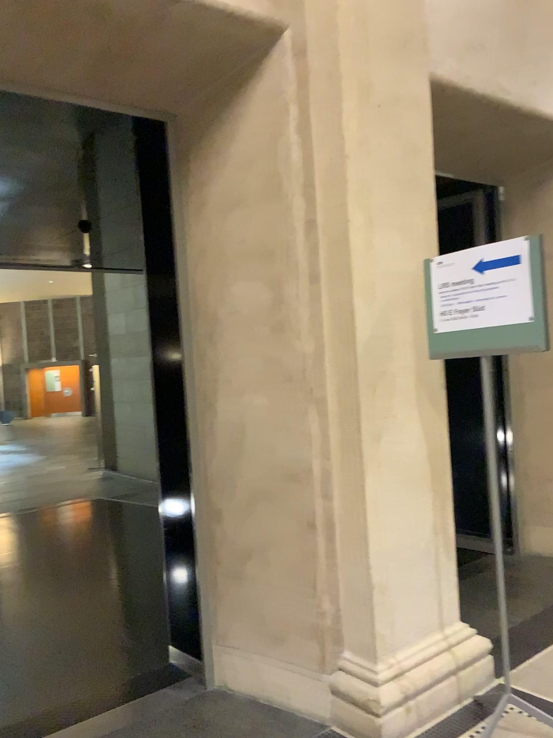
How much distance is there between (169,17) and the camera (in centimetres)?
238

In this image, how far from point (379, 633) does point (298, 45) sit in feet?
7.60

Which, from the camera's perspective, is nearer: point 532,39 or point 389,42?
point 389,42

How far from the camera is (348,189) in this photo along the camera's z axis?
99.5 inches

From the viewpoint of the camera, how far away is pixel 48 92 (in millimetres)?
2611

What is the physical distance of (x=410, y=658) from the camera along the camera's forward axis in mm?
2651

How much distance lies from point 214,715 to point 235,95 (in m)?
2.56

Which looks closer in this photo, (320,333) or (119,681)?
(320,333)

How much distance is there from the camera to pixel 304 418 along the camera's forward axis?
2646 mm

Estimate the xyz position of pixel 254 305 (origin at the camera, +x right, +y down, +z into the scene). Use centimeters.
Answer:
(-9, -26, 276)

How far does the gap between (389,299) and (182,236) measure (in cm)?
98

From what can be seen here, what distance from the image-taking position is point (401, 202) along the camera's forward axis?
8.90 ft

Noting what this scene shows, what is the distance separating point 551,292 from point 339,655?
2.84 metres

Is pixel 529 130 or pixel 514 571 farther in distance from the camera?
pixel 514 571

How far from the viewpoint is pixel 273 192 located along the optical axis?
2.68 meters

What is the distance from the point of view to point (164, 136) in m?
2.99

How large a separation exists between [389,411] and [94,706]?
180cm

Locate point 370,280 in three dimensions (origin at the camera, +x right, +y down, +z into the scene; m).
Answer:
(0.37, -0.35, 2.60)

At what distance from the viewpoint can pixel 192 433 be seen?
9.81 feet

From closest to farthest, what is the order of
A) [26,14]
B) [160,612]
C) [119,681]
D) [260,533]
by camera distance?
1. [26,14]
2. [260,533]
3. [119,681]
4. [160,612]

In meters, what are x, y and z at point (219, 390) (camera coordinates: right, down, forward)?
(-0.24, 0.09, 2.89)

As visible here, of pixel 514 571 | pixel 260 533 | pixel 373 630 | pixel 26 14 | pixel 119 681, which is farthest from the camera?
pixel 514 571

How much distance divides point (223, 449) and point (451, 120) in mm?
2119
